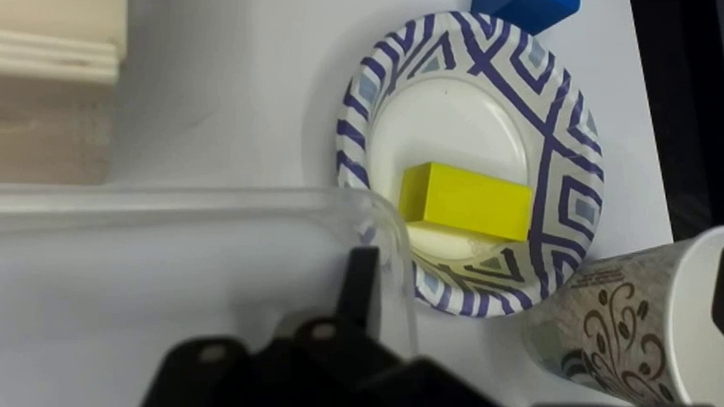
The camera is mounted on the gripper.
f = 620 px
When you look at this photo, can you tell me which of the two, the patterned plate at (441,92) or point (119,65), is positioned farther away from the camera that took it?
The patterned plate at (441,92)

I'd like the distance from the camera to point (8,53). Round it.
13 cm

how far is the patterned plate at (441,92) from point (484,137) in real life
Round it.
3 cm

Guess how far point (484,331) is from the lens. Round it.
32 cm

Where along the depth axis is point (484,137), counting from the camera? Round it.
34 cm

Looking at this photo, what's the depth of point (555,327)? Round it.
30 cm

